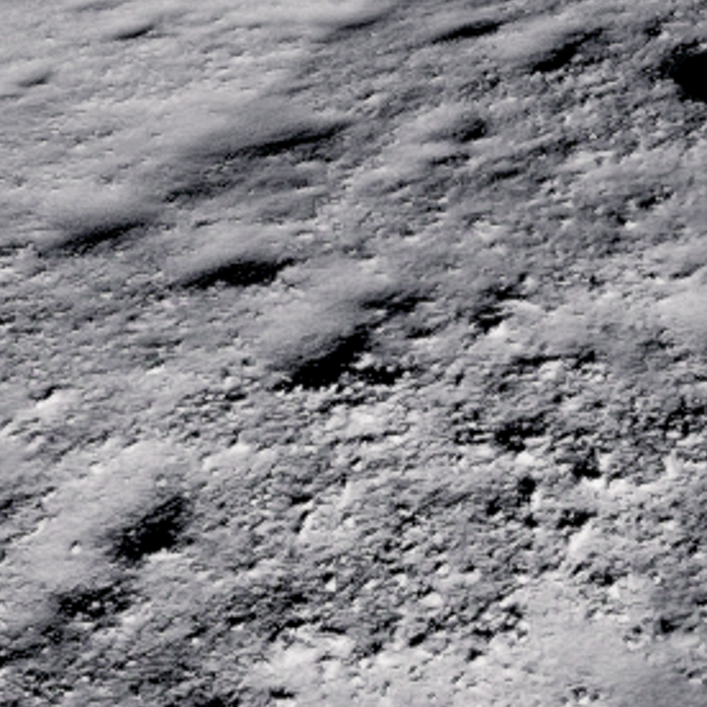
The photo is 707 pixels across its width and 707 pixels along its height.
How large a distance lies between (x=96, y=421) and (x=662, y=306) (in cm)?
297

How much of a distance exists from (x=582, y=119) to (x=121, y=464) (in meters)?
4.37

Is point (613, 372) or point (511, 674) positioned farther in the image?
point (613, 372)

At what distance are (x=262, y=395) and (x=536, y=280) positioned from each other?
1710mm

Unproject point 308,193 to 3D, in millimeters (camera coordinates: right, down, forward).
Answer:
(-360, -1077, 5854)

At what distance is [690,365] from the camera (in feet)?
14.2

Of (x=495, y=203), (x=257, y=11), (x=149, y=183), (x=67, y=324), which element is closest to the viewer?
(x=67, y=324)

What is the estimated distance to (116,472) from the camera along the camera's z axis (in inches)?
144

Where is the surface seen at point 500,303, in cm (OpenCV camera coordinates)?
(74, -24, 466)

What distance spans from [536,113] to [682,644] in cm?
440

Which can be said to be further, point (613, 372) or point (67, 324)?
point (67, 324)

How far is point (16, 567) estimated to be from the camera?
323 centimetres

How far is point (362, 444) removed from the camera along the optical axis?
3.85 metres

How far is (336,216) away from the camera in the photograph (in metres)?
5.55

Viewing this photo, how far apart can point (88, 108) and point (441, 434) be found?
4963 mm

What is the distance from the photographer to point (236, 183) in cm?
605

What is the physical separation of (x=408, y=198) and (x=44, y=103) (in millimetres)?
3694

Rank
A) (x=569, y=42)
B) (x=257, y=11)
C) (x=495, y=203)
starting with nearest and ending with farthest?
(x=495, y=203) → (x=569, y=42) → (x=257, y=11)

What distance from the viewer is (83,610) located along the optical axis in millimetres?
3091

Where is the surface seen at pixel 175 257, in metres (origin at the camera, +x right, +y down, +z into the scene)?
(-1.16, -0.60, 5.18)

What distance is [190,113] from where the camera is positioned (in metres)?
7.10

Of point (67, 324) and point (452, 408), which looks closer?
point (452, 408)

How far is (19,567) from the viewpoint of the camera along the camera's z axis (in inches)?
127
